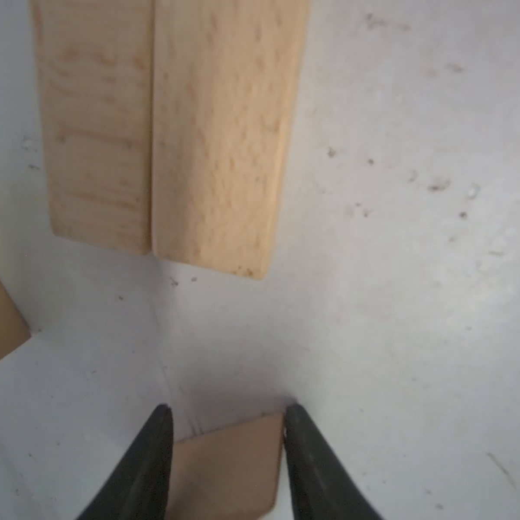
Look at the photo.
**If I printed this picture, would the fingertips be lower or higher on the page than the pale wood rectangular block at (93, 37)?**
Lower.

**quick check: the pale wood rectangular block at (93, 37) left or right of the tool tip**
Left.

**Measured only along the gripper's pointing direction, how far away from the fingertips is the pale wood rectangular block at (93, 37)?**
0.9 centimetres.

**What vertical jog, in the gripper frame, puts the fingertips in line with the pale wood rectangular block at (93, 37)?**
Up 9.8 centimetres.

